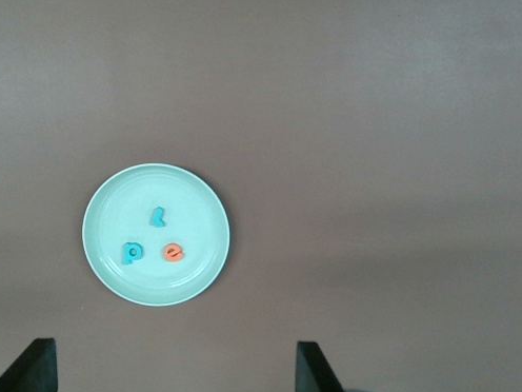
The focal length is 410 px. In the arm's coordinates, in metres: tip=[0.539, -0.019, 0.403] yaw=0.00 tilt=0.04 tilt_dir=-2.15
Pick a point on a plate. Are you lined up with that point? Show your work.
Plate: pixel (156, 227)
Where the gripper would land: (203, 201)
Offset right in the image ≈ -0.065 m
Offset up in the image ≈ -0.036 m
Image right, in the arm's axes = (cos(yaw), sin(yaw)) = (cos(0.00), sin(0.00)) = (1.000, 0.000)
Image up, in the arm's axes = (-sin(yaw), cos(yaw)) = (0.000, 1.000)
Move = offset right * image right + offset up * image up = -0.065 * (1.000, 0.000) + (-0.036) * (0.000, 1.000) = (-0.065, -0.036) m
Goal = tip + move = (0.539, -0.019) + (-0.065, -0.036) = (0.474, -0.055) m
Distance to move = sqrt((-0.065)^2 + (-0.036)^2) = 0.074 m
Lined up (within 0.02 m)? 0.074 >= 0.02, so no
